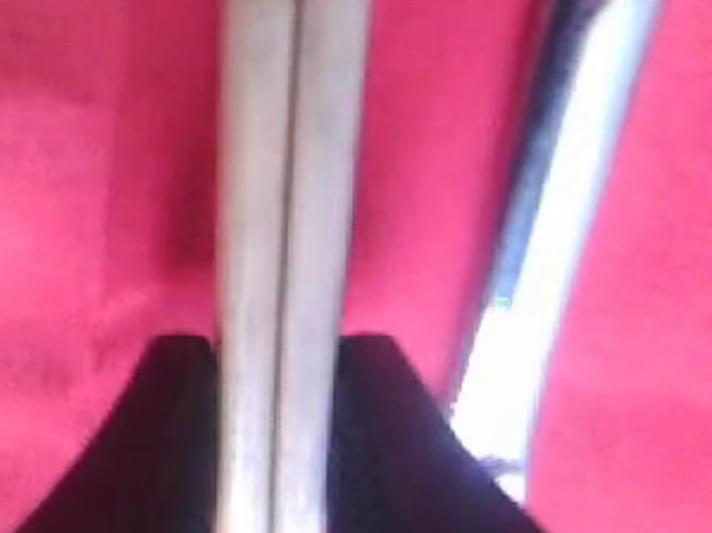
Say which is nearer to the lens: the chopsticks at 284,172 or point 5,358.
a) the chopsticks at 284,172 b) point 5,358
a
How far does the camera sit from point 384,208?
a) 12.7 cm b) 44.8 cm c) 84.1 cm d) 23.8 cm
a
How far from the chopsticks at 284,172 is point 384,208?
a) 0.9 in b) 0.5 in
a
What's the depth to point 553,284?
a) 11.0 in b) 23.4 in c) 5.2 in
c
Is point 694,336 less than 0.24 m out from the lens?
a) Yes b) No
a
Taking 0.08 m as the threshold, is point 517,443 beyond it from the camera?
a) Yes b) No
a
